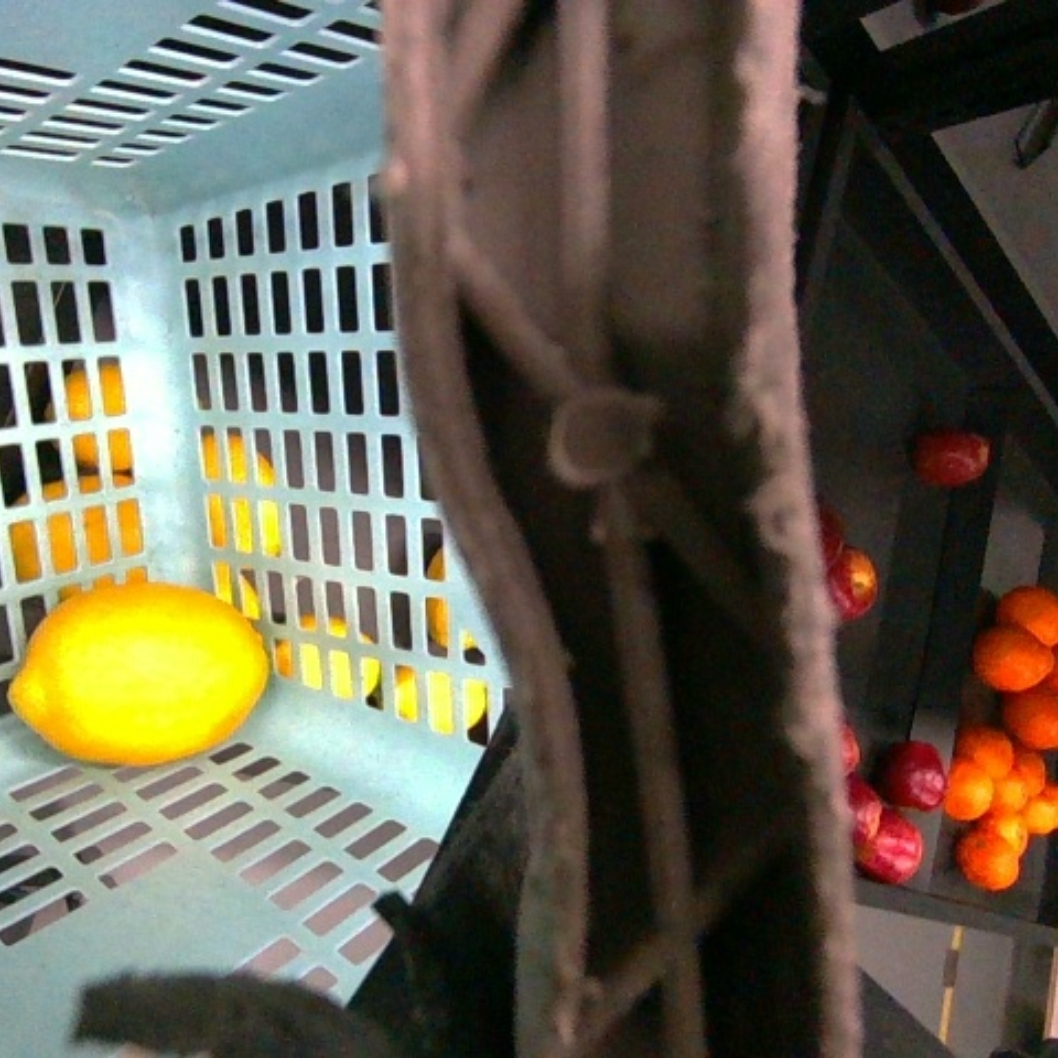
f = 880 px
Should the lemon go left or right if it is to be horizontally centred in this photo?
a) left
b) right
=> b
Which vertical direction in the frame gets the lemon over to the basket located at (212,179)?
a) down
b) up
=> b
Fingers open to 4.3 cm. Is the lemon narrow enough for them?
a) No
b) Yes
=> a
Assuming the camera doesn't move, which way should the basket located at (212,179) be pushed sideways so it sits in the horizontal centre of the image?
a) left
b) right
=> b
